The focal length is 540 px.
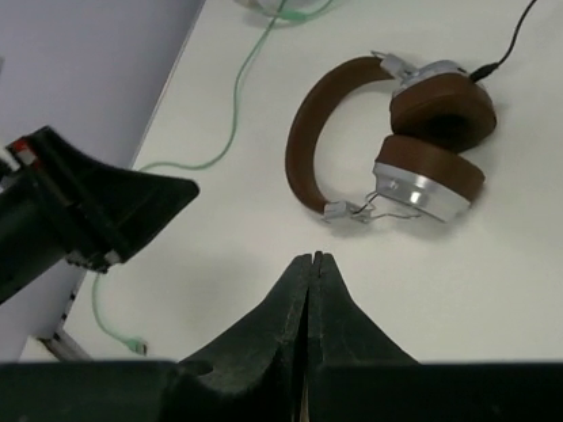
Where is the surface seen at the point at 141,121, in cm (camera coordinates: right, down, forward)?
(-21.1, -13.7, 83.5)

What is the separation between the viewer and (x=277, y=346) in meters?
0.085

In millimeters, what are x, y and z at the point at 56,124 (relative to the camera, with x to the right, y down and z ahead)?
(-306, -119, 759)

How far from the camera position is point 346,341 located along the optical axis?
87 mm

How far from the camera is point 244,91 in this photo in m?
0.646

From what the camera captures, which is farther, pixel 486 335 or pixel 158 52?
pixel 158 52

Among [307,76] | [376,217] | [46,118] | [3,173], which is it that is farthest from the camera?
[46,118]

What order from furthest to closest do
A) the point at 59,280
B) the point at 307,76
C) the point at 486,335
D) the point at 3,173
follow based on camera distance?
the point at 59,280 > the point at 307,76 > the point at 486,335 > the point at 3,173

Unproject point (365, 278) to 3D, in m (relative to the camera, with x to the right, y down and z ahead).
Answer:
(0.072, 0.057, 0.450)

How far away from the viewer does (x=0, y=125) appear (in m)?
0.717

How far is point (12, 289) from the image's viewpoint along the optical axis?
0.343m

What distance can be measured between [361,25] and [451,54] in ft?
0.403

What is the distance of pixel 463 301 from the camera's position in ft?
1.266

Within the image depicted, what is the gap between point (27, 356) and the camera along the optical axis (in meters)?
0.787

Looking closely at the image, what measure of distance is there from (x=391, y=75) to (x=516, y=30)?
11.6cm

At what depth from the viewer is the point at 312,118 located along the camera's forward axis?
0.526 m

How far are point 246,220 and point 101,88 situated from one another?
0.357 meters

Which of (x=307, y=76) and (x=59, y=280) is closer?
(x=307, y=76)

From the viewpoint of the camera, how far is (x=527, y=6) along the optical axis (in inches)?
16.52

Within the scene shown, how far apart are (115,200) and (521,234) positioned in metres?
0.283

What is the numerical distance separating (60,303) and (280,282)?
782 millimetres

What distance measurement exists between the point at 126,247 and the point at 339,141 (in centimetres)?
23.6

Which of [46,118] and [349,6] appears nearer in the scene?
[349,6]
